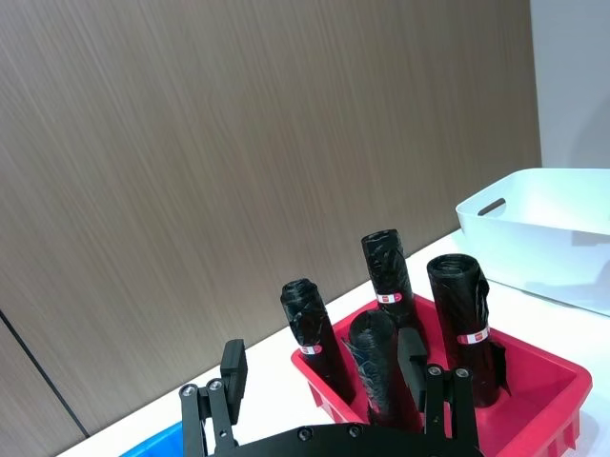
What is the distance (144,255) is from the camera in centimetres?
50.4

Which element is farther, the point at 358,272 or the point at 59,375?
the point at 358,272

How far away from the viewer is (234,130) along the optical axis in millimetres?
530

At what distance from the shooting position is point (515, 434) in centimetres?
33.8

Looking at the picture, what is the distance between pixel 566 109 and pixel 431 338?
60.0 centimetres

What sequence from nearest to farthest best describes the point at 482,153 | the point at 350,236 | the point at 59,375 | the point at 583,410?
the point at 583,410, the point at 59,375, the point at 350,236, the point at 482,153

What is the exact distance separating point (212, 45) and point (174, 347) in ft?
1.394

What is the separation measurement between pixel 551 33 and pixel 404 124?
36.5 cm

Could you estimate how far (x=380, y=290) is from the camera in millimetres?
446

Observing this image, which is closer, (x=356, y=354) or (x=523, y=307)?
(x=356, y=354)

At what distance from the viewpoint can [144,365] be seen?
528mm

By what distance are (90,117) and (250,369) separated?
400 millimetres

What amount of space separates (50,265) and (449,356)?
0.471 metres

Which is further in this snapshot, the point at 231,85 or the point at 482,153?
the point at 482,153

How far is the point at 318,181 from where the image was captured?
1.979 feet

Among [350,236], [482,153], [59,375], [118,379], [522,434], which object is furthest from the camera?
[482,153]

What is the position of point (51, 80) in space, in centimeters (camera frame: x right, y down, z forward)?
(-29.2, -16.4, 42.7)

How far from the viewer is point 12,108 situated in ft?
1.363

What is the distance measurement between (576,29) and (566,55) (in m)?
0.046

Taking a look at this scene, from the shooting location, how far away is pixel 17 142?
42.2cm

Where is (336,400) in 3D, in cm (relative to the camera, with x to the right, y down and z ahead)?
(2.9, 17.0, 35.8)

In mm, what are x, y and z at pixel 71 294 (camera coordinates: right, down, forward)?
(-297, 91, 472)

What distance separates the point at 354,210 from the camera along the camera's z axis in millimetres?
643
